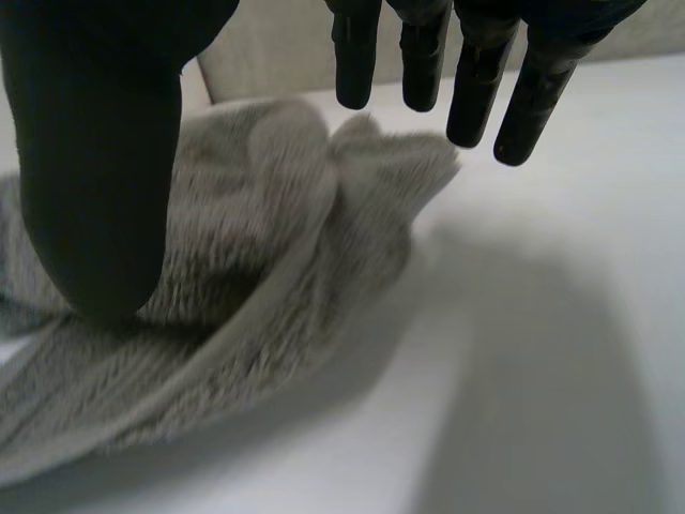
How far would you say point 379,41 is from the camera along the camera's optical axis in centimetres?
64.6

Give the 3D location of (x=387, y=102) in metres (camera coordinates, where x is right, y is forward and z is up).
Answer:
(0.068, 0.579, 0.208)

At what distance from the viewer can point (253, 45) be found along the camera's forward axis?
759 mm

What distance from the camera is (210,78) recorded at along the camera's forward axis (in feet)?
2.78

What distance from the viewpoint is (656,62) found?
468 millimetres

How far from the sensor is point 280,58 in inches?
29.34

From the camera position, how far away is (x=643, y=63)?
472 mm

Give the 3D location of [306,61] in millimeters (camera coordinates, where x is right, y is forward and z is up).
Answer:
(-55, 724, 331)

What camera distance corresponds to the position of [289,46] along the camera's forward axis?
2.380ft

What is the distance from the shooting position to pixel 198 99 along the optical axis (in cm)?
83.3

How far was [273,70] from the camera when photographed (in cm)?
76.6
